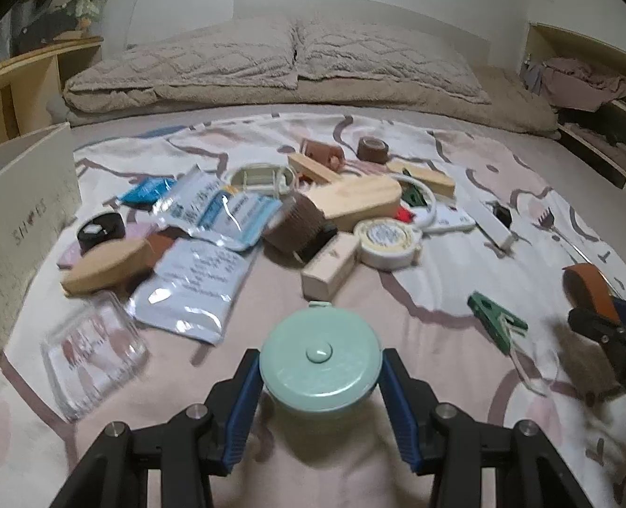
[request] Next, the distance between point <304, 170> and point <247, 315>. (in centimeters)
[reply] Roughly 20 cm in a straight line.
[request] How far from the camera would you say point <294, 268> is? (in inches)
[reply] About 8 in from the camera.
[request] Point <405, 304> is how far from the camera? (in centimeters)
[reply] Maybe 19 cm.
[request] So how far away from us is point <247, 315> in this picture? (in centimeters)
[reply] Estimated at 17 cm.
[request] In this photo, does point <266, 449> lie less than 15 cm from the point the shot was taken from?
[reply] yes
